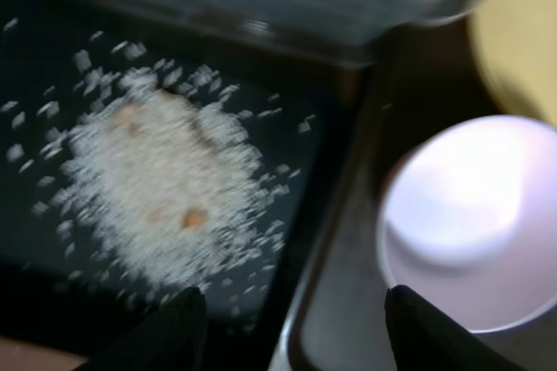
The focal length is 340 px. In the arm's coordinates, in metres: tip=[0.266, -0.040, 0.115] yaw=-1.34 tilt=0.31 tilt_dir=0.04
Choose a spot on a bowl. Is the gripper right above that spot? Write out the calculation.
Bowl: at (492, 221)
Where the gripper would land: (280, 208)
Offset right in the picture ≈ 0.142 m
Offset up in the picture ≈ -0.008 m
Picture right, in the arm's axes = (cos(yaw), sin(yaw)) = (cos(-1.34), sin(-1.34)) = (0.229, -0.973)
Picture up, in the arm's axes = (-sin(yaw), cos(yaw)) = (0.973, 0.229)
Move = offset right × picture right + offset up × picture up = 0.142 × (0.229, -0.973) + (-0.008) × (0.973, 0.229) = (0.025, -0.140) m
Target = tip + move = (0.266, -0.040) + (0.025, -0.140) = (0.291, -0.180) m
Length of the move = √(0.025² + (-0.140)²) = 0.142 m
Lined up (within 0.02 m)? 0.142 ≥ 0.02, so no
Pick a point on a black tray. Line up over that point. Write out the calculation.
Black tray: at (23, 259)
Where the gripper would land: (280, 208)
Offset right in the picture ≈ -0.166 m
Offset up in the picture ≈ -0.035 m
Picture right, in the arm's axes = (cos(yaw), sin(yaw)) = (cos(-1.34), sin(-1.34)) = (0.229, -0.973)
Picture up, in the arm's axes = (-sin(yaw), cos(yaw)) = (0.973, 0.229)
Move = offset right × picture right + offset up × picture up = -0.166 × (0.229, -0.973) + (-0.035) × (0.973, 0.229) = (-0.072, 0.154) m
Target = tip + move = (0.266, -0.040) + (-0.072, 0.154) = (0.194, 0.114) m
Length of the move = √((-0.072)² + 0.154²) = 0.170 m
Lined up to begin with (within 0.02 m)? 0.170 ≥ 0.02, so no
